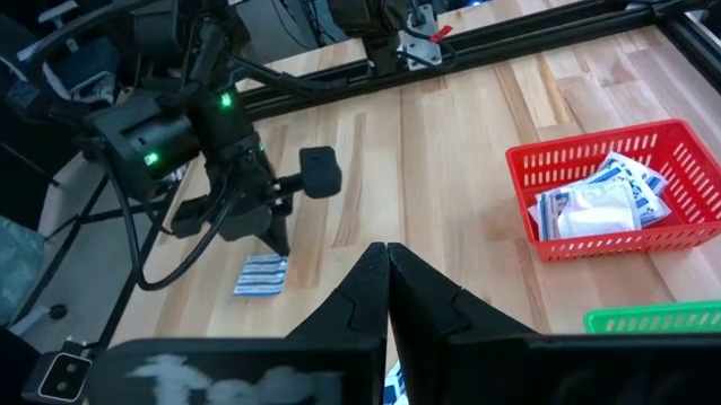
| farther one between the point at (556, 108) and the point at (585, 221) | point at (556, 108) |
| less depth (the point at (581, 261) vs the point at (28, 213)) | point at (581, 261) |
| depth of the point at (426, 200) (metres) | 0.43 |
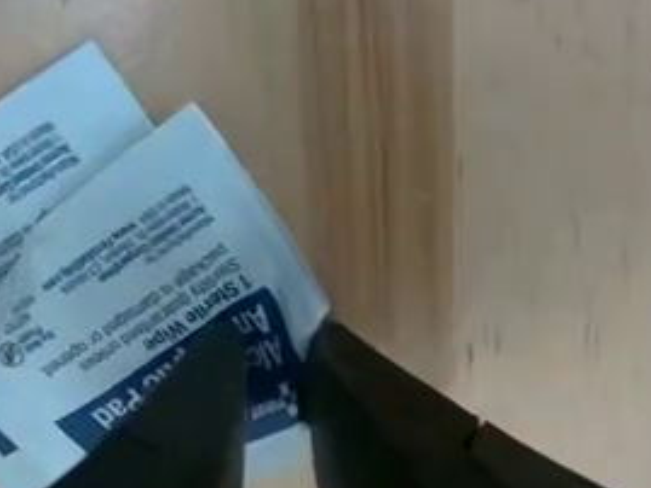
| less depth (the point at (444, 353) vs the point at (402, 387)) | point at (402, 387) |
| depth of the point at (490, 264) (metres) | 0.10 |
